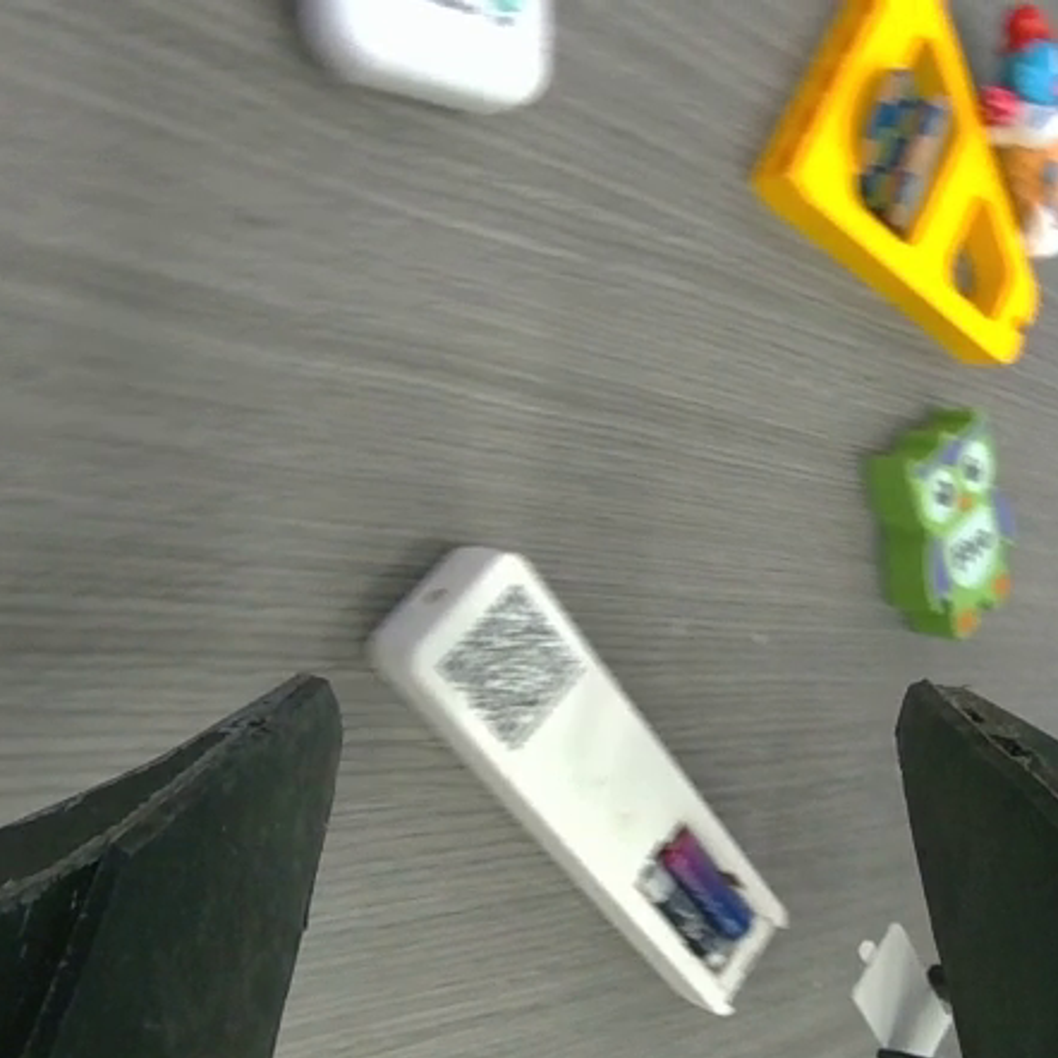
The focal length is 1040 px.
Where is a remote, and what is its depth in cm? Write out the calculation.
Position in the image: (563, 767)
Edge pixels: (532, 836), (650, 727)
Span in the image = √((650 - 532)² + (836 - 727)²) = 161 px
True span ≈ 3.8 cm
Depth = focal length × true span / span in the image = 1040 × 3.8 / 161 = 24.5 cm
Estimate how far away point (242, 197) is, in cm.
19.7
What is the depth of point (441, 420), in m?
0.231
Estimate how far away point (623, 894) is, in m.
0.253
